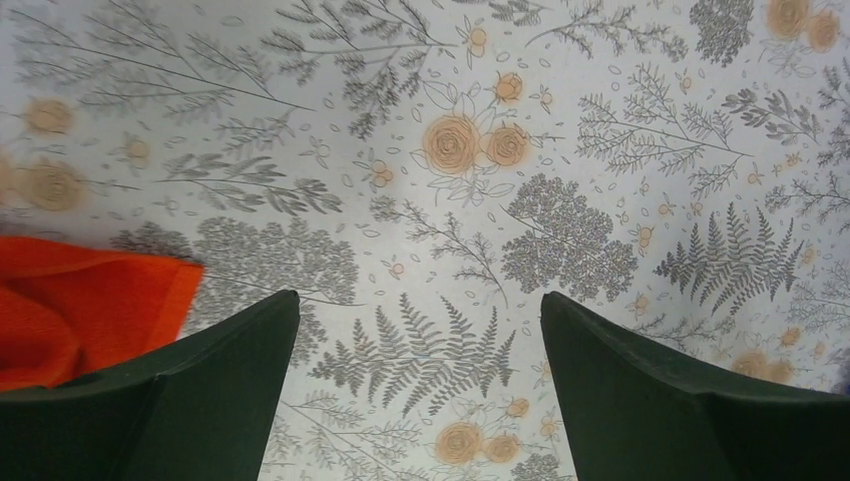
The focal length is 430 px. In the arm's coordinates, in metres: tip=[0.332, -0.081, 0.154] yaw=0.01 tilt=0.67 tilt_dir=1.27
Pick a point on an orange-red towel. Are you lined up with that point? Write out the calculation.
Orange-red towel: at (92, 303)
Spot straight below the gripper: (369, 222)
Offset right in the picture ≈ -0.163 m
Offset up in the picture ≈ -0.036 m
Picture right, in the arm's axes = (cos(yaw), sin(yaw)) = (cos(0.01), sin(0.01)) = (1.000, 0.010)
Picture up, in the arm's axes = (-sin(yaw), cos(yaw)) = (-0.010, 1.000)
Move = offset right × picture right + offset up × picture up = -0.163 × (1.000, 0.010) + (-0.036) × (-0.010, 1.000) = (-0.163, -0.038) m
Goal = tip + move = (0.332, -0.081) + (-0.163, -0.038) = (0.169, -0.119) m
Distance to move = √((-0.163)² + (-0.038)²) = 0.167 m
Lined up (within 0.02 m)? 0.167 ≥ 0.02, so no
